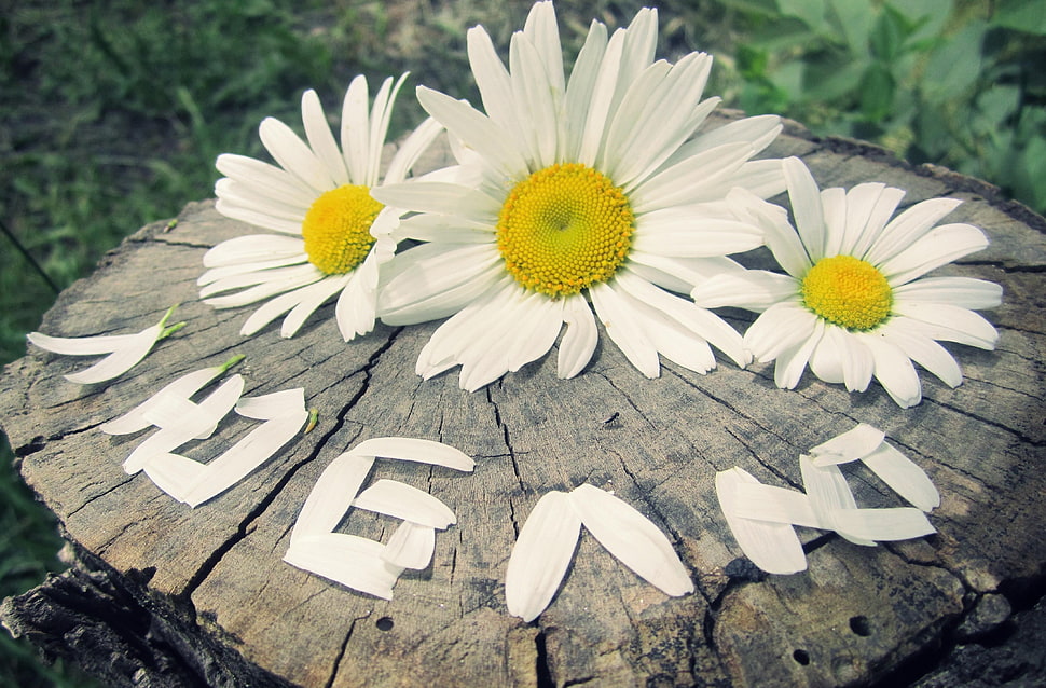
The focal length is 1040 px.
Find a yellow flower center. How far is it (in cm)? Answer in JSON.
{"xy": [564, 230], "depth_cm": 20.0}
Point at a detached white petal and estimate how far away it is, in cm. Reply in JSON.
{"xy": [107, 345], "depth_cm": 21.5}
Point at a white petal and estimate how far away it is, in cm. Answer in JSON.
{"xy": [168, 389], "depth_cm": 20.0}
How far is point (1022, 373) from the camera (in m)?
0.19
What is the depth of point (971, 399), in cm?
18.2
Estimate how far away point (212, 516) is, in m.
0.18
